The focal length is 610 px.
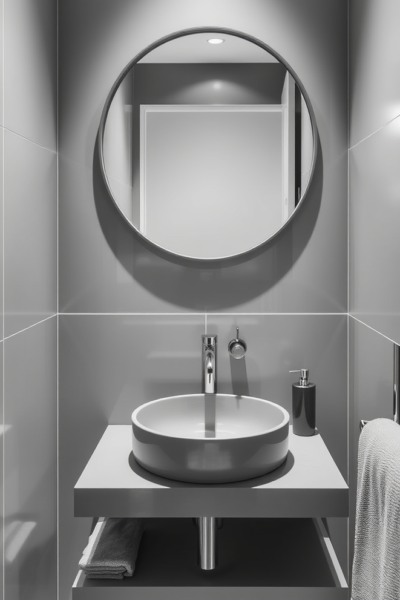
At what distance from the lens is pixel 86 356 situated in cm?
198

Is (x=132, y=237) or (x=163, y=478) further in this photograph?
(x=132, y=237)

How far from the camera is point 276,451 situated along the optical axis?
5.11 ft

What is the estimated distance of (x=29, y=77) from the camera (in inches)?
64.0

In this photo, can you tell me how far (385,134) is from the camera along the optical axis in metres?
1.49

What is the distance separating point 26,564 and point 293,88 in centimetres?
160

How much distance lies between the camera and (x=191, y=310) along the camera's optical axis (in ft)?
6.43

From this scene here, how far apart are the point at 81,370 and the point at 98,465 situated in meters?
0.41

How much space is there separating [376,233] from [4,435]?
107 cm

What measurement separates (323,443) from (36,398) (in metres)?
0.85

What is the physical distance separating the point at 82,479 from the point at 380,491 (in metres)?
0.74

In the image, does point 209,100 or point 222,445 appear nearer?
point 222,445

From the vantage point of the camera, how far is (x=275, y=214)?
192cm

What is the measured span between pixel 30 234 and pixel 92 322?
419 millimetres

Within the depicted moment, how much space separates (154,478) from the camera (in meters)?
1.57

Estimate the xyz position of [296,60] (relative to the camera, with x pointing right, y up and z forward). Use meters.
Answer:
(0.31, 0.77, 1.90)

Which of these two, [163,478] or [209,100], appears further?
[209,100]

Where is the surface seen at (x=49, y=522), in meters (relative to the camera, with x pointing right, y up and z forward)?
(-0.46, -0.68, 1.91)

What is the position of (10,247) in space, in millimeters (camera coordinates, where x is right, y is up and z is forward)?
(-469, 130, 1499)

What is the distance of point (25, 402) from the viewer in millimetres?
1645

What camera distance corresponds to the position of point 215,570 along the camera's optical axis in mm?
1658
